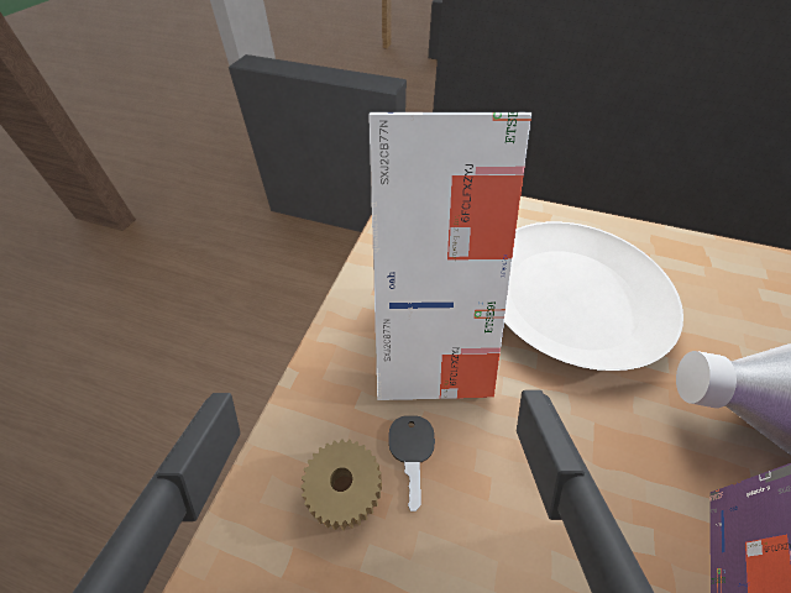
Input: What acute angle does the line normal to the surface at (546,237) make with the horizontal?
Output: 61°
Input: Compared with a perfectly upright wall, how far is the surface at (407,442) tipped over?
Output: 90°
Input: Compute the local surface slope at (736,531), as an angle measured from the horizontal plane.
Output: 90°
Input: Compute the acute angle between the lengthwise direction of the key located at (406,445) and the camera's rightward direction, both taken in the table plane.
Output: 90°
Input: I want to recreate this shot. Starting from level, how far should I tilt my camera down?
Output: 52°
